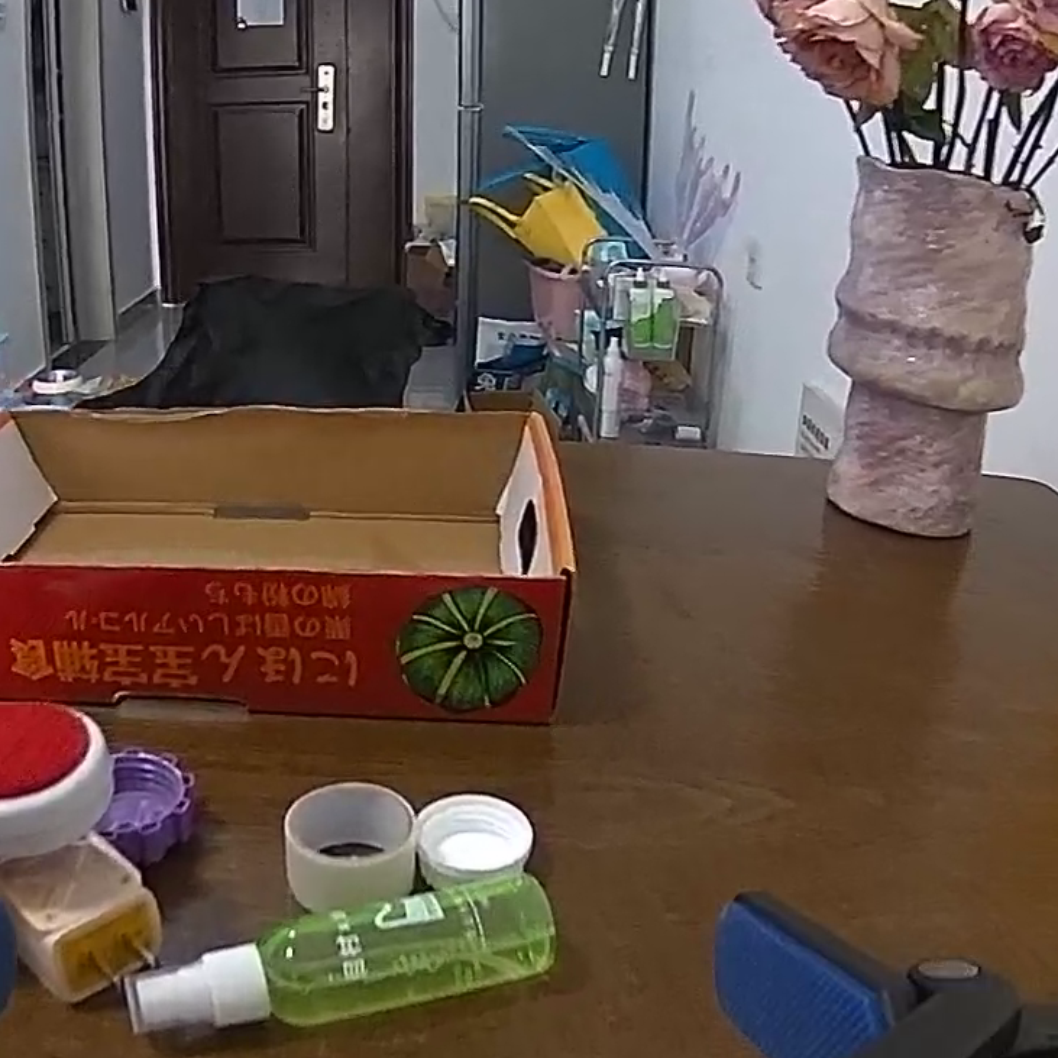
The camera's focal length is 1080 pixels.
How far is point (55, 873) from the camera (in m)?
0.326
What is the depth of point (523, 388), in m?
2.772
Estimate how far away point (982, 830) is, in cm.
38.6
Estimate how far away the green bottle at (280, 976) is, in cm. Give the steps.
Real size ~ 12.9 cm
Endpoints: (129, 1008), (553, 921)
Size in the image = sqrt((553 - 129)**2 + (1008 - 921)**2) = 433 px
Depth = focal length * real size / size in the image = 1080 * 12.9 / 433 = 32.2 cm
